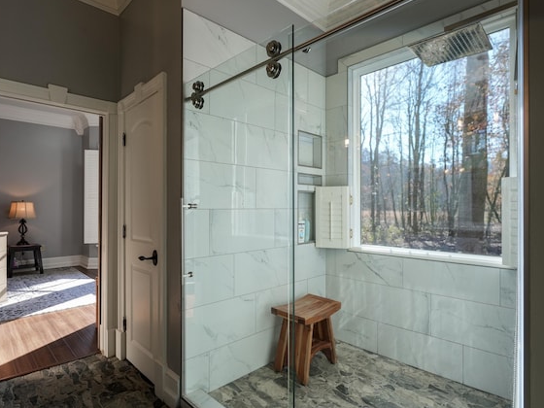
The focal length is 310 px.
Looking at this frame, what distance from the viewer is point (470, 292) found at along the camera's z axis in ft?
5.06

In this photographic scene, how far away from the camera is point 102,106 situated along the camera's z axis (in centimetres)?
259

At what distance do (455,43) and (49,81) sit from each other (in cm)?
269

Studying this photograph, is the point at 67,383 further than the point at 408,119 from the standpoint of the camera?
Yes

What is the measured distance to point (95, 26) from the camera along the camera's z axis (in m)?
2.55

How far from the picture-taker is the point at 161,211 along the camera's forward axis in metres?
2.09

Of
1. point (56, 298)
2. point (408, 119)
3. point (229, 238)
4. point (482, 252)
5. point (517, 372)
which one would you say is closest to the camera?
point (517, 372)

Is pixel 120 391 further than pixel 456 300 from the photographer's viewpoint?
Yes

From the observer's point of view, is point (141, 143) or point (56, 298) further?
point (56, 298)

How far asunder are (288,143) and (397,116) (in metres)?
0.64

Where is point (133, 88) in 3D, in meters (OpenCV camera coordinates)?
(-1.09, -0.91, 2.46)

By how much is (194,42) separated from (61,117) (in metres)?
5.34

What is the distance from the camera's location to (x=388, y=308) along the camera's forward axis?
1717mm

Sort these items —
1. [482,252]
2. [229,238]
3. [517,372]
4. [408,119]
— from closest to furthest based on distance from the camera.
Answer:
[517,372] → [482,252] → [408,119] → [229,238]

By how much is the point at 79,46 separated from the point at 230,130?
150 cm

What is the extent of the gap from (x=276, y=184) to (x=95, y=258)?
5353 mm

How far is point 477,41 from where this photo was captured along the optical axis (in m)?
1.54

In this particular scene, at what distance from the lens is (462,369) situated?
154 centimetres

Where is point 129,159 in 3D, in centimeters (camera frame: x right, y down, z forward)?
(-115, -36, 251)

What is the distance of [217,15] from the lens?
213cm

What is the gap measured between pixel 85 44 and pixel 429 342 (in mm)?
3174

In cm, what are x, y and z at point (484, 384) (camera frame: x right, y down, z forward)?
(96, 82, 143)

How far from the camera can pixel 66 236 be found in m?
6.17
